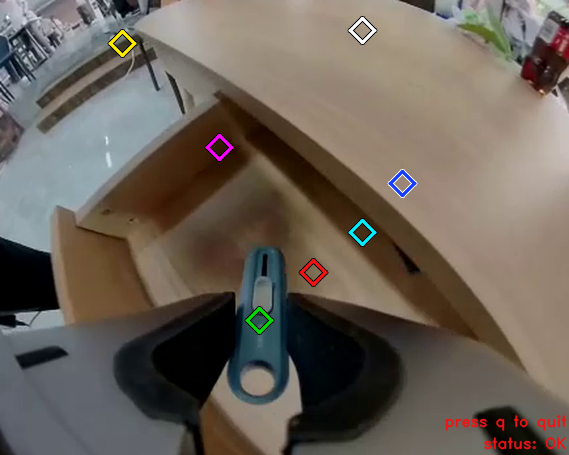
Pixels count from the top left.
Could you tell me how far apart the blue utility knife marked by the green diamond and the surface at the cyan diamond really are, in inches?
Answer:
5.1 inches
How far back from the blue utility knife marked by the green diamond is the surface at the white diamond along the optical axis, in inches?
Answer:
1.3 inches
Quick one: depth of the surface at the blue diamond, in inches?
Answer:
3.0 inches
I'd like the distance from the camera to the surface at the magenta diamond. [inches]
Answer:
7.7 inches
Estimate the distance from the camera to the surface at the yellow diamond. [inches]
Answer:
33.8 inches
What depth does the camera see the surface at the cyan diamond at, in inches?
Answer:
7.3 inches
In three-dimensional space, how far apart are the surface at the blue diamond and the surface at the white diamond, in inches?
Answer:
7.2 inches
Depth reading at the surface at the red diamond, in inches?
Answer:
6.9 inches
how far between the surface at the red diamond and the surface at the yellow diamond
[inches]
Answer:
83.4 inches
